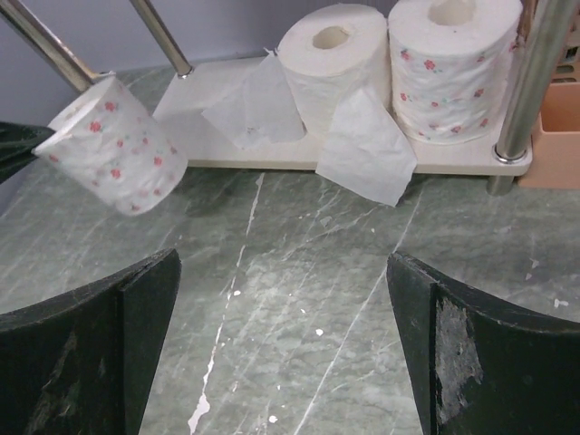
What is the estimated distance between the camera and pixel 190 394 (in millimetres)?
381

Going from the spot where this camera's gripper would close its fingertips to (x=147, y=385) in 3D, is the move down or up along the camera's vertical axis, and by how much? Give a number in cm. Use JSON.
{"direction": "down", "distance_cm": 3.9}

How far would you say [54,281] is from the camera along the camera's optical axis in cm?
52.1

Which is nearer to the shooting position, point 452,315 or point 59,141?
point 452,315

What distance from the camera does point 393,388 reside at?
0.330 m

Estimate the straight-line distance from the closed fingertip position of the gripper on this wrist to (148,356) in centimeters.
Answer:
6.4

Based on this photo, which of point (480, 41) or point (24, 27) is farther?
point (24, 27)

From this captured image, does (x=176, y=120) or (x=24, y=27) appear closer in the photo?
(x=24, y=27)

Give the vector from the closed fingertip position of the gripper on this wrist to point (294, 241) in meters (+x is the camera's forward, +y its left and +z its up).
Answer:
(0.290, -0.001, -0.016)

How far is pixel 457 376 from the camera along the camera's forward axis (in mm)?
89

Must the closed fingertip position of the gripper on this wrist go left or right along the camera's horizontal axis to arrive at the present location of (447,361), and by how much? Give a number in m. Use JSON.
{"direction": "right", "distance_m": 0.043}

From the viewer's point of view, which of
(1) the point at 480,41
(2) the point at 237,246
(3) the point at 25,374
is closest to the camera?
(3) the point at 25,374

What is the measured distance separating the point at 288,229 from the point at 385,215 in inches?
4.74

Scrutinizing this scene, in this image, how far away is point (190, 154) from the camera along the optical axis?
477mm

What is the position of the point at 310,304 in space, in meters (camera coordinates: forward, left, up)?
(0.394, -0.015, -0.099)

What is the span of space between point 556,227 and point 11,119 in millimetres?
890

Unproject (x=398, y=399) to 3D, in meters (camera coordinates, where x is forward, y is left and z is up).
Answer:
(0.325, -0.093, -0.170)

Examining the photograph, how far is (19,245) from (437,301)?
0.696 metres

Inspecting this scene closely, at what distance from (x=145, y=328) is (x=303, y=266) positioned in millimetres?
313

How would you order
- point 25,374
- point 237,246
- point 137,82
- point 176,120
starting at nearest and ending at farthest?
point 25,374
point 237,246
point 176,120
point 137,82

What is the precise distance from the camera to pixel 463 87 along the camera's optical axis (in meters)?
0.304

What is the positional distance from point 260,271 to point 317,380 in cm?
14.0

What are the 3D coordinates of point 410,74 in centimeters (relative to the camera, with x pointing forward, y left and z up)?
(31.9, -10.2, 12.6)

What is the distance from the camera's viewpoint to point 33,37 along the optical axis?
359mm

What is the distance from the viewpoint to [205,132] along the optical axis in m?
0.490

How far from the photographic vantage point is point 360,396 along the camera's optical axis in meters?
0.335
